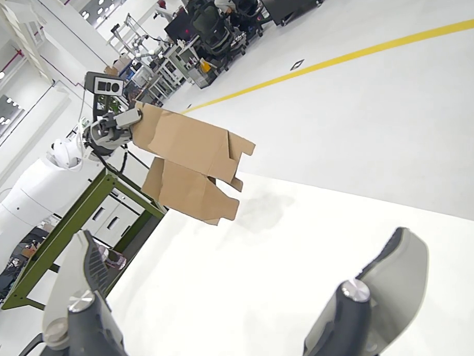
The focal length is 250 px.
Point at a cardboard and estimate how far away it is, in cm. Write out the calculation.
Location: (196, 152)
Edges: (169, 207), (198, 121)
Size in pixels = √((198 - 169)² + (207 - 121)²) = 91 px
True size ≈ 15.8 cm
Depth = focal length × true size / size in pixels = 250 × 15.8 / 91 = 43.4 cm
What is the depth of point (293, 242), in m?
0.39
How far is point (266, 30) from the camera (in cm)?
302.8
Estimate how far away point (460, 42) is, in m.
1.06
